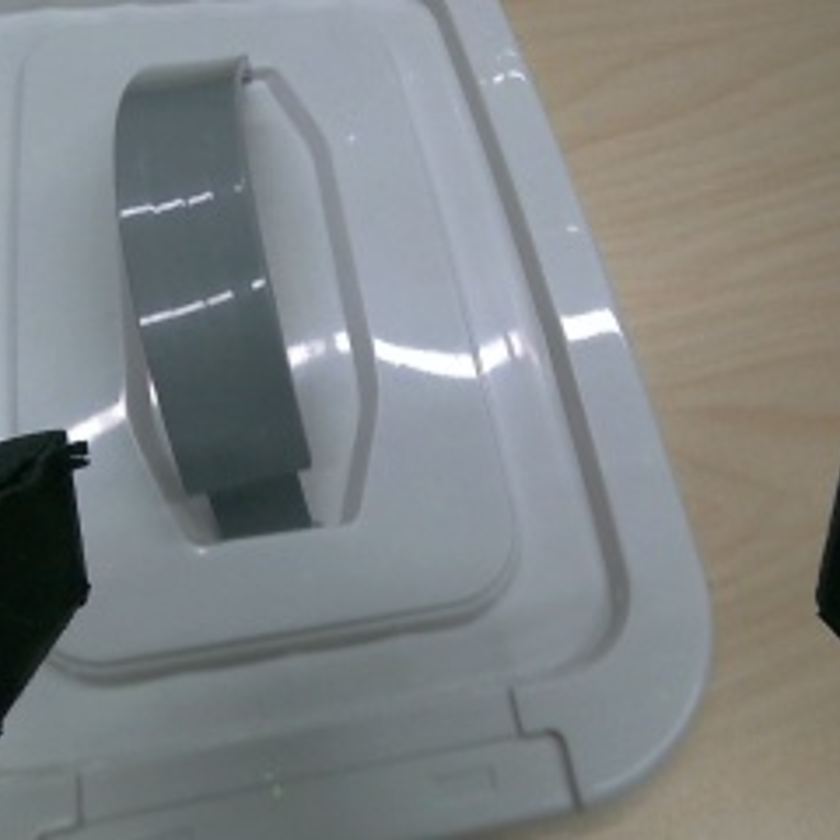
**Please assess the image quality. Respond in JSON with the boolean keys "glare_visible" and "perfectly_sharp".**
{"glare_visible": true, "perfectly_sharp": false}

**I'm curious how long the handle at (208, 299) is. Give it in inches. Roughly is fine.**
4 inches

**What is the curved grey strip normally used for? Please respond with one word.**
Carrying

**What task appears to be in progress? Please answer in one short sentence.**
The gripper appears to be positioned over a plastic container, possibly to grasp its handle.

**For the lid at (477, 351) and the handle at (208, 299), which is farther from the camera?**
The lid

